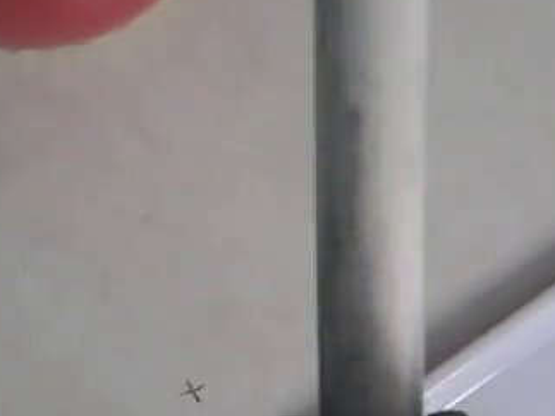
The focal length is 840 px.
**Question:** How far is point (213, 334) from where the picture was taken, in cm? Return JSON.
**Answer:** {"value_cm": 32.9}

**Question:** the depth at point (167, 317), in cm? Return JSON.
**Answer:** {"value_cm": 32.8}

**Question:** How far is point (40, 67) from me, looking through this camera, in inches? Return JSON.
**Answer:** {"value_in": 13.0}

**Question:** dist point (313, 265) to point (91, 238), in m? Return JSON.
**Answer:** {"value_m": 0.085}

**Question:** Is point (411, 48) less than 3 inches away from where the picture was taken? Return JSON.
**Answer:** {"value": false}

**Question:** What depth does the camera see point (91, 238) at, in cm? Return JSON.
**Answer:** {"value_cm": 32.7}

